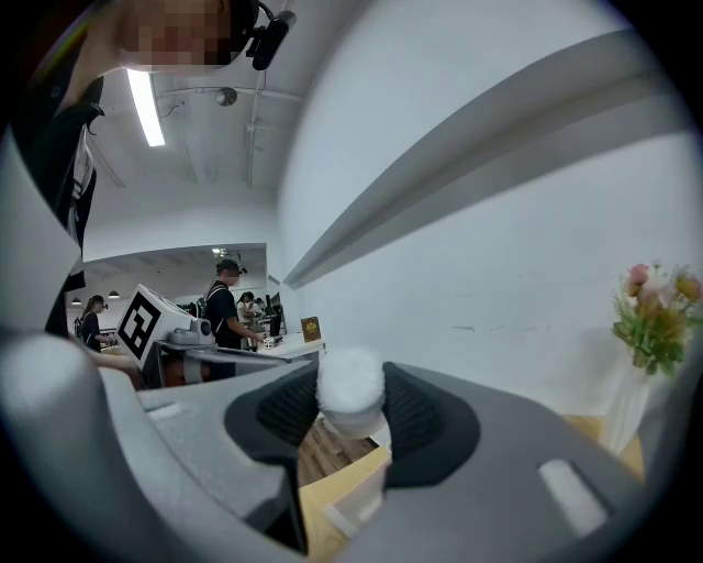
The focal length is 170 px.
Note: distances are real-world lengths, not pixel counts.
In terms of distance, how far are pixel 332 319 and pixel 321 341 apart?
0.367m

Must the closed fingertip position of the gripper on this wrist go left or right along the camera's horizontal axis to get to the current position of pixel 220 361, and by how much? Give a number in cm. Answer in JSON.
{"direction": "left", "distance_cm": 11.6}

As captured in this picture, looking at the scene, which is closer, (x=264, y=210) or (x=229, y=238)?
(x=229, y=238)

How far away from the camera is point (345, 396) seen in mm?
83

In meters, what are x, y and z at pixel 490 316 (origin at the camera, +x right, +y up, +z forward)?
(0.402, -0.104, 0.390)

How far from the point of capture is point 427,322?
1.906 ft

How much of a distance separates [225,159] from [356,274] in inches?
112.73

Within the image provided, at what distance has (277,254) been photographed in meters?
2.514

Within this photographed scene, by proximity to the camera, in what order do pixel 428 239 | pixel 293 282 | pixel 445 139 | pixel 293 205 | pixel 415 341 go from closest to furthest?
pixel 445 139
pixel 428 239
pixel 415 341
pixel 293 205
pixel 293 282

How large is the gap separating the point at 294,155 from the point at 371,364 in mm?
2108

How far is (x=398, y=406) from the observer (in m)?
0.077

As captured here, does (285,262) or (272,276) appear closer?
(285,262)

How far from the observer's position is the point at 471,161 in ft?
1.251

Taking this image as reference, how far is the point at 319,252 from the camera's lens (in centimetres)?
128.5

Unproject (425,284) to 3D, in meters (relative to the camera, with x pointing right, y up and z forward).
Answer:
(0.276, -0.015, 0.583)

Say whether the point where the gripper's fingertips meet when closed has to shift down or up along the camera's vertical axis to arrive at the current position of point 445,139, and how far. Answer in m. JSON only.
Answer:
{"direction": "up", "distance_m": 0.444}

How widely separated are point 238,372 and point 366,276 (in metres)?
0.803

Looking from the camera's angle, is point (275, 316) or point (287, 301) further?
point (287, 301)

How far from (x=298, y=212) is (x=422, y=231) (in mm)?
1188

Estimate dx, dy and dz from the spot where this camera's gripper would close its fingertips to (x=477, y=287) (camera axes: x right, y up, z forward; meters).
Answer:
(0.383, 0.031, 0.318)

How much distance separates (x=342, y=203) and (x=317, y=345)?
1.292 metres

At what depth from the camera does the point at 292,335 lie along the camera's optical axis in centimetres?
189.6

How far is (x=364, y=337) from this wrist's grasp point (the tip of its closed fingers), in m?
0.899

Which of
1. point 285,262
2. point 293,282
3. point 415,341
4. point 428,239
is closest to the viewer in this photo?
point 428,239

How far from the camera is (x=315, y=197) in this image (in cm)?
101.2

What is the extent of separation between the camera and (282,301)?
8.067ft

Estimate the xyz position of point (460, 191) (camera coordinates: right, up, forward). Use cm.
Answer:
(34.8, 28.1, 43.4)
